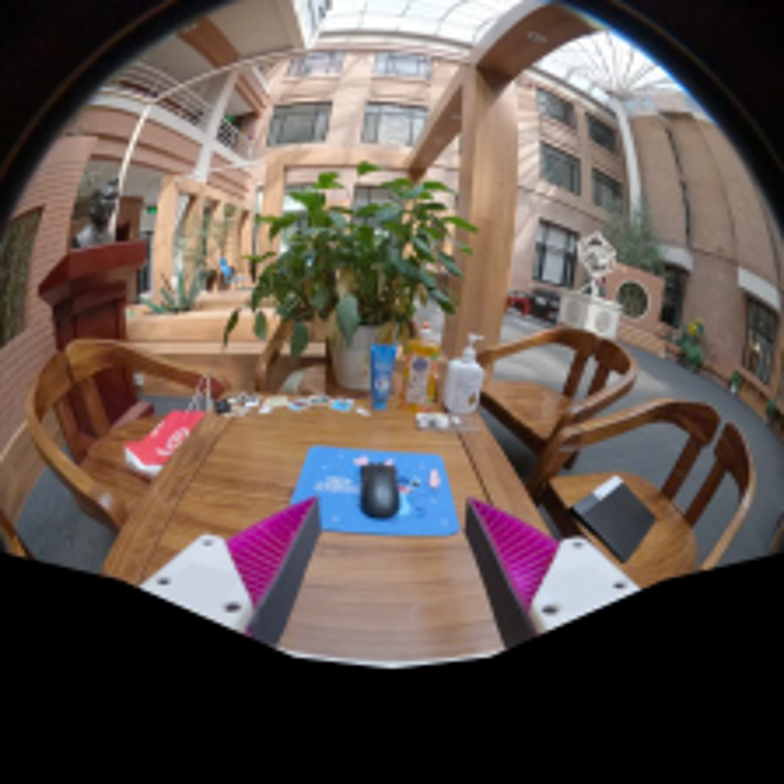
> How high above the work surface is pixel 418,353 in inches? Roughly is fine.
6
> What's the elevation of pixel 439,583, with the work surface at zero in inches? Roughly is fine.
0
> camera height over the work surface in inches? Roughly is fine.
14
